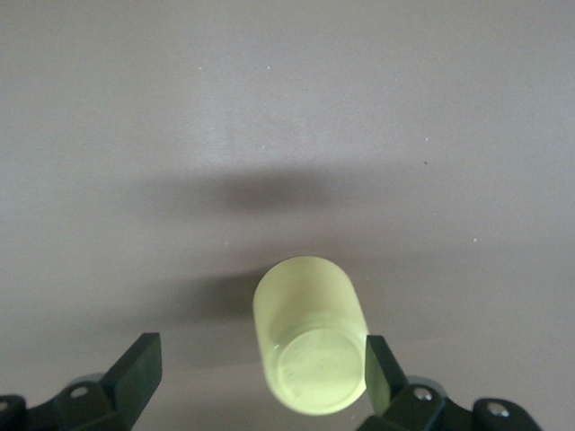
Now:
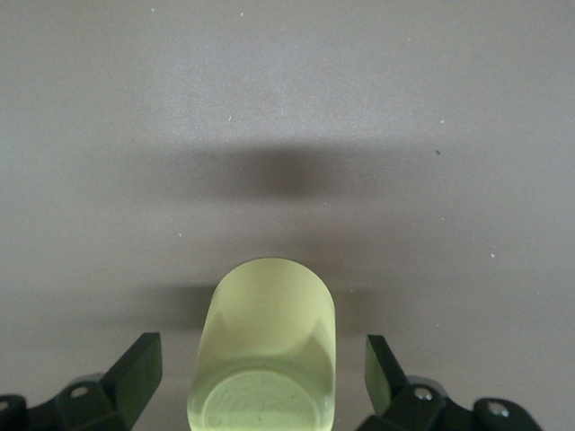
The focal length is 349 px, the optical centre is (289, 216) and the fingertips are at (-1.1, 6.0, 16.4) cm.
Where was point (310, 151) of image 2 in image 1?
[327, 168]
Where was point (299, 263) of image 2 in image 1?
[323, 258]
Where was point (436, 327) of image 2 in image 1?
[436, 301]
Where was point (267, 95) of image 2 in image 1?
[291, 127]
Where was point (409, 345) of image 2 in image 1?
[416, 317]
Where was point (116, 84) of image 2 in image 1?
[171, 126]
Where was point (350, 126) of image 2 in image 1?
[357, 147]
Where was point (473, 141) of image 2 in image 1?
[452, 152]
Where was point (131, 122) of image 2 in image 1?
[183, 155]
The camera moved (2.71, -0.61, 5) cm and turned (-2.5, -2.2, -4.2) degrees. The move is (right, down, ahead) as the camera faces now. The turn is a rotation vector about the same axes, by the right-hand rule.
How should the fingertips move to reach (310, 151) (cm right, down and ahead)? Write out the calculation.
In image 1: (327, 168)
Lens distortion: small
With the camera's turn undone = (327, 168) rotated by (2.5, 2.2, 4.2) degrees = (345, 156)
Shift in x = 345 - 310 = 35 px
Pixels from centre = 345 - 289 = 56 px
Depth = (focal length * move right - pixels from centre * move ahead) / shift = (349 * 2.71 - 56 * 5) / 35 = (945.79 - 280) / 35 = 665.79 / 35 = 19.0 cm
Right of the camera = (x - centre x) * depth / focal length = (310 - 289) * 19.0 / 349 = 1.1 cm
Down from the camera = (y - centre y) * depth / focal length = (151 - 216) * 19.0 / 349 = -3.5 cm
From the fingertips = (right, down, depth) - fingertips = (1.1, -3.5, 19.0) - (-1.1, 6.0, 16.4) = (2.2, -9.5, 2.6) cm
Would the fingertips close on that exact spot? no
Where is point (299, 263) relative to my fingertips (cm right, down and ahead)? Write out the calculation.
In image 1: (323, 258)
Lens distortion: small
With the camera's turn undone = (323, 258) rotated by (2.5, 2.2, 4.2) degrees = (334, 246)
Shift in x = 334 - 299 = 35 px
Pixels from centre = 334 - 289 = 45 px
Depth = (focal length * move right - pixels from centre * move ahead) / shift = (349 * 2.71 - 45 * 5) / 35 = (945.79 - 225) / 35 = 720.79 / 35 = 20.6 cm
Right of the camera = (x - centre x) * depth / focal length = (299 - 289) * 20.6 / 349 = 0.6 cm
Down from the camera = (y - centre y) * depth / focal length = (263 - 216) * 20.6 / 349 = 2.8 cm
From the fingertips = (right, down, depth) - fingertips = (0.6, 2.8, 20.6) - (-1.1, 6.0, 16.4) = (1.7, -3.2, 4.2) cm
Would the fingertips close on that exact spot? no
